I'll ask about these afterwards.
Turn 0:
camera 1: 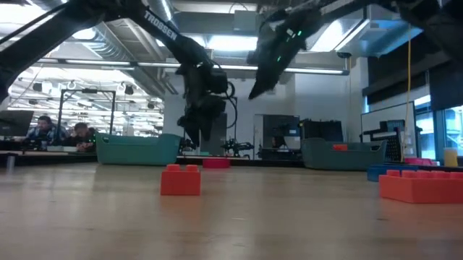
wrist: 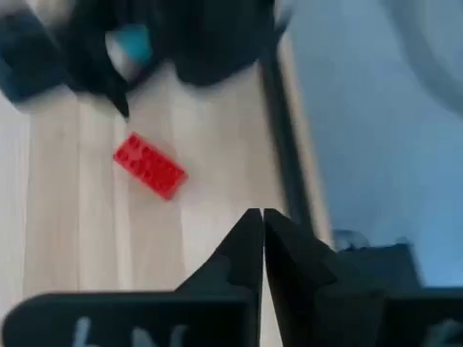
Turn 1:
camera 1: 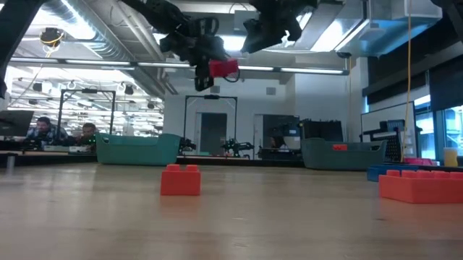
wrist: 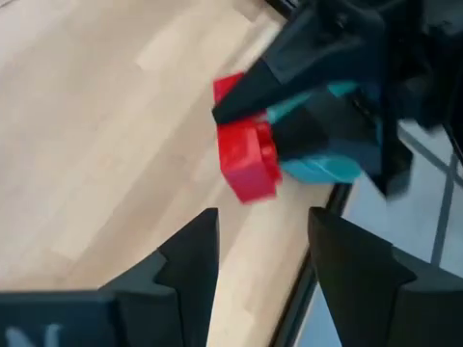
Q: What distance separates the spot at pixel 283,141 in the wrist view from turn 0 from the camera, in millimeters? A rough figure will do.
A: Roughly 314 mm.
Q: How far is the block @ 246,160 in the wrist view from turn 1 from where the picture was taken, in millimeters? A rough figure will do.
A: The camera is 139 mm from the block @ 246,160 in the wrist view from turn 1.
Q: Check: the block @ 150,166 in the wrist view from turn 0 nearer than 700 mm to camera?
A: yes
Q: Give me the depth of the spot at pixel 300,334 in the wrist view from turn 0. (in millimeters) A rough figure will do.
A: The camera is 75 mm from the spot at pixel 300,334 in the wrist view from turn 0.
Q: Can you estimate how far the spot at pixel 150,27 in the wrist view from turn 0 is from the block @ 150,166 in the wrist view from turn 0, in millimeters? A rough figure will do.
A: Around 159 mm.
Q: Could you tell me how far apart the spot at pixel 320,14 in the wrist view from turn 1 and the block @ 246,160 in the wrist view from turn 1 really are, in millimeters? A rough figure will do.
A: I get 80 mm.
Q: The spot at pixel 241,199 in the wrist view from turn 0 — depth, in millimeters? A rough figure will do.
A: That's 302 mm.
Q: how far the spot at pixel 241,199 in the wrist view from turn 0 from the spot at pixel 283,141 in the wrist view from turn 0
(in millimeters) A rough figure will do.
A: About 72 mm.
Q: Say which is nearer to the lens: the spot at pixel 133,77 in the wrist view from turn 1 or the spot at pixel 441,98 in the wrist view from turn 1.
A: The spot at pixel 441,98 in the wrist view from turn 1 is the nearer one.
